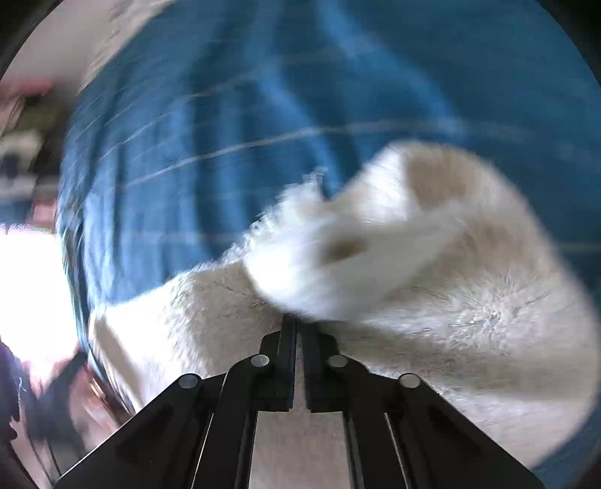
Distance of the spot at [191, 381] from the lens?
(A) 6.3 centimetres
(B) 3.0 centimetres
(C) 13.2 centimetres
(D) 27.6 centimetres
A
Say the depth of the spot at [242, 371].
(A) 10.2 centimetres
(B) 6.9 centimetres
B
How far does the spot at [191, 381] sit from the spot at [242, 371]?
1.9 centimetres
